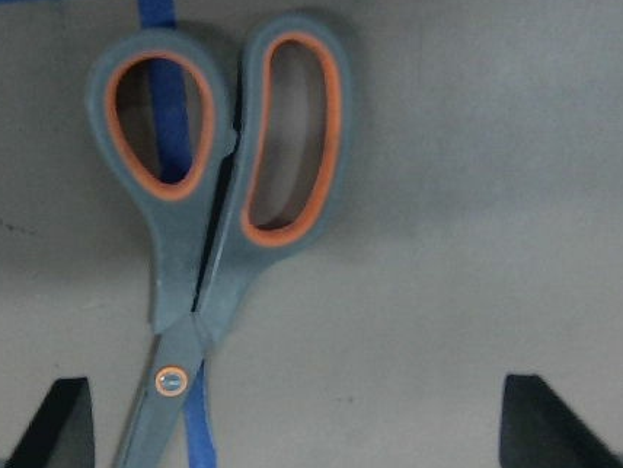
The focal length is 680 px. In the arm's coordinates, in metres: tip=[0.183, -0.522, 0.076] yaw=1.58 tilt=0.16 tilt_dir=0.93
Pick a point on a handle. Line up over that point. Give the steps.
Handle: at (246, 247)
Where the gripper would land: (261, 281)
Offset right in the picture ≈ -0.006 m
Offset up in the picture ≈ 0.015 m
Picture right, in the arm's axes = (cos(yaw), sin(yaw)) = (cos(1.58), sin(1.58)) = (-0.009, 1.000)
Picture up, in the arm's axes = (-sin(yaw), cos(yaw)) = (-1.000, -0.009)
Move = offset right * picture right + offset up * picture up = -0.006 * (-0.009, 1.000) + 0.015 * (-1.000, -0.009) = (-0.015, -0.006) m
Target = tip + move = (0.183, -0.522) + (-0.015, -0.006) = (0.168, -0.528) m
Distance to move = sqrt((-0.015)^2 + (-0.006)^2) = 0.016 m
Lined up before the move (within 0.02 m)? 0.016 < 0.02, so yes
